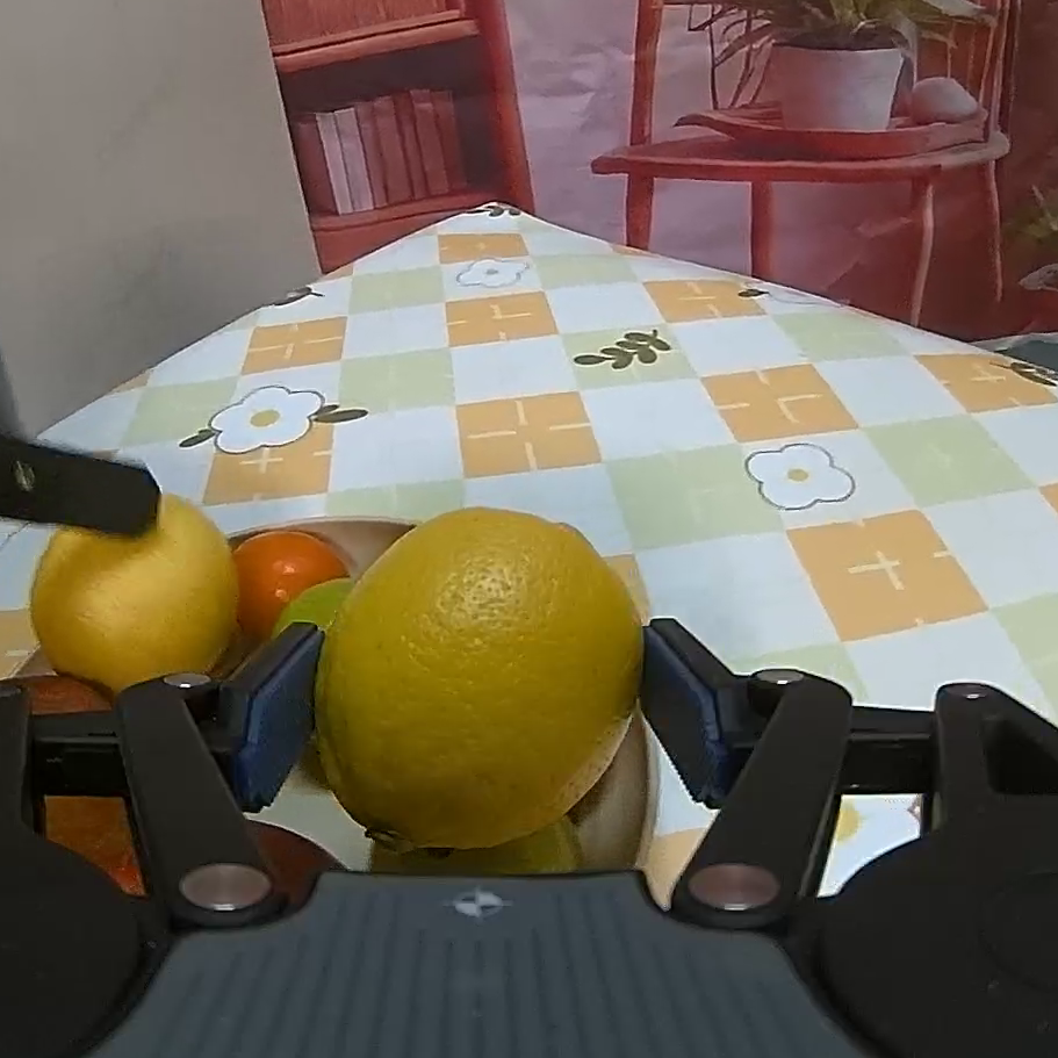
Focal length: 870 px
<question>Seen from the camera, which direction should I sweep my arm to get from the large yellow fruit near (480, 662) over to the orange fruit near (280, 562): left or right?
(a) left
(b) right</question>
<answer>(a) left</answer>
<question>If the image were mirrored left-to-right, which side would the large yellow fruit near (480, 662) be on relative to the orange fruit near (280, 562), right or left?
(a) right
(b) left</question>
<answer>(b) left</answer>
